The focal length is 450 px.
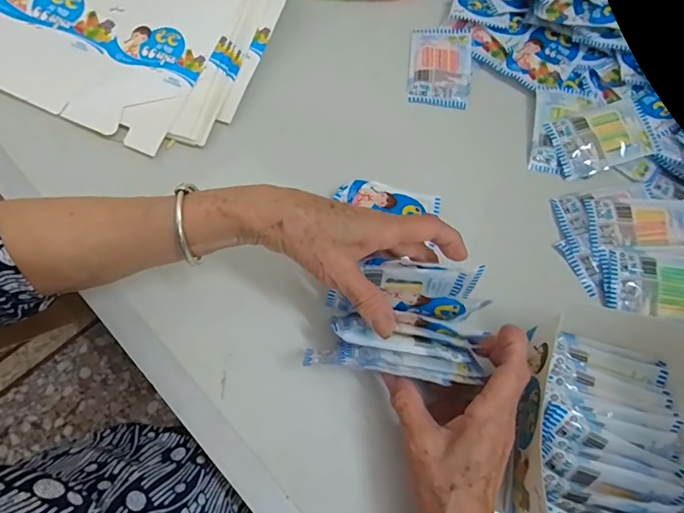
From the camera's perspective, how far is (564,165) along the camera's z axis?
0.457 m

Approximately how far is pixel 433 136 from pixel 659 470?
336 millimetres

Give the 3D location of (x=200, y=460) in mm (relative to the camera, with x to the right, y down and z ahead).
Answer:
(-130, 187, 414)

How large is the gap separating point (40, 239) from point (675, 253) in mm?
506

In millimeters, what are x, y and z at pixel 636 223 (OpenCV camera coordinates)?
(272, -30, 420)

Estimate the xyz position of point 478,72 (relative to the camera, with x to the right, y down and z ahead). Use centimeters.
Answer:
(14.9, -20.1, 49.6)

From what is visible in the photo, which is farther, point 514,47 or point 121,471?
point 514,47

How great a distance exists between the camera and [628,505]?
0.965ft

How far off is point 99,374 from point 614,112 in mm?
1027

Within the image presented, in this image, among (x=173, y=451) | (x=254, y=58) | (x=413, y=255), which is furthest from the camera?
(x=254, y=58)

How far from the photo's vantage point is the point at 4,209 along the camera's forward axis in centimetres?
28.3

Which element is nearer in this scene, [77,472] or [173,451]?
[77,472]

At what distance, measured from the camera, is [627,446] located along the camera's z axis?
12.47 inches

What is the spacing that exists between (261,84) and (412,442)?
0.366 m

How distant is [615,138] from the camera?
458 mm

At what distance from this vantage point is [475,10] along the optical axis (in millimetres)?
512

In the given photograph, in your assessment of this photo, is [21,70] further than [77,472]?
Yes

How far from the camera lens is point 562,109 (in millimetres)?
472

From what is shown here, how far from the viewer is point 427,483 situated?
0.279 metres

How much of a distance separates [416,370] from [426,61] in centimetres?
34.9

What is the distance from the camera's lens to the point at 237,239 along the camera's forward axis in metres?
0.303

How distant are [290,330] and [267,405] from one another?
0.204 ft

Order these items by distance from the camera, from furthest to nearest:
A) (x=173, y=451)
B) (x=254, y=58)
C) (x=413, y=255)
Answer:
(x=254, y=58), (x=173, y=451), (x=413, y=255)
